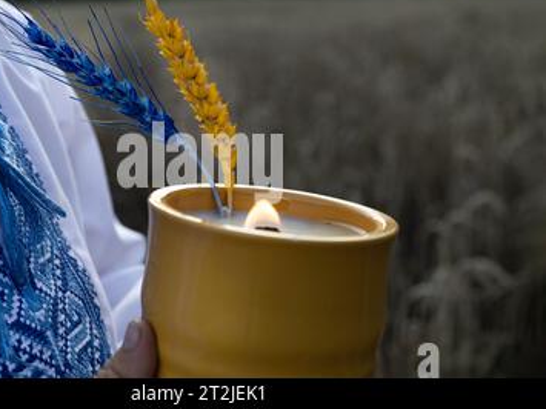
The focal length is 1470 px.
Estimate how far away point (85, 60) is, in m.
0.516
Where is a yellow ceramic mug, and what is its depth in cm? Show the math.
Pixel: (263, 289)
Edges: (146, 280), (383, 299)
Size in the image = sqrt((383 - 146)^2 + (299 - 280)^2) = 238 px
Actual size ≈ 7.8 cm
Distance = focal length * actual size / size in the image = 1470 * 7.8 / 238 = 48.2 cm
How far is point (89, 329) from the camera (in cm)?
65.6
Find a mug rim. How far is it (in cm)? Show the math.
Pixel: (225, 229)
Edges: (148, 202), (397, 229)
Size in the image = sqrt((397 - 148)^2 + (229 - 202)^2) = 250 px
Actual size ≈ 8.5 cm
Distance = focal length * actual size / size in the image = 1470 * 8.5 / 250 = 50.0 cm
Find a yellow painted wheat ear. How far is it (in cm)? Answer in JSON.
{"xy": [194, 85], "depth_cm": 49.3}
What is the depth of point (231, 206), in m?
0.521
